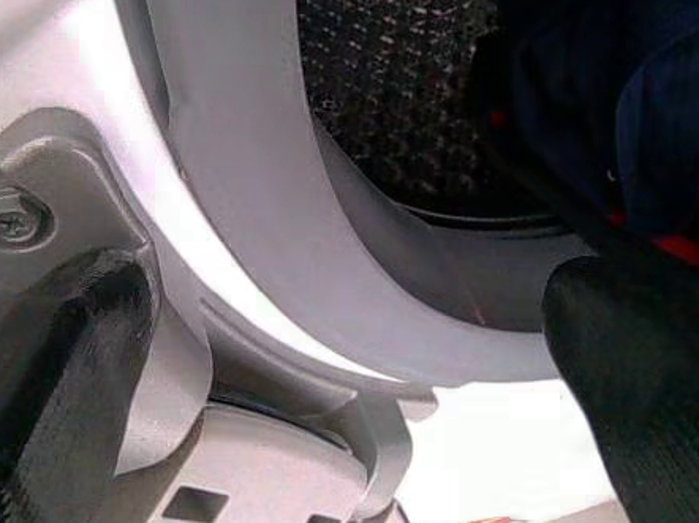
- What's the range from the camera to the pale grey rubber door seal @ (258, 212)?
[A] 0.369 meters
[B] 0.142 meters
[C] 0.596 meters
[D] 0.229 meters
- [B]
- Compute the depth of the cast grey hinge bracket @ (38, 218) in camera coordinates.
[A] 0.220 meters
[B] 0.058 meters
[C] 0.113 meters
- [C]
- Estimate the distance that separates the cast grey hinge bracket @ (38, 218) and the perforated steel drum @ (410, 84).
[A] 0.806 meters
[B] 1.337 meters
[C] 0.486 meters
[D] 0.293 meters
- [C]
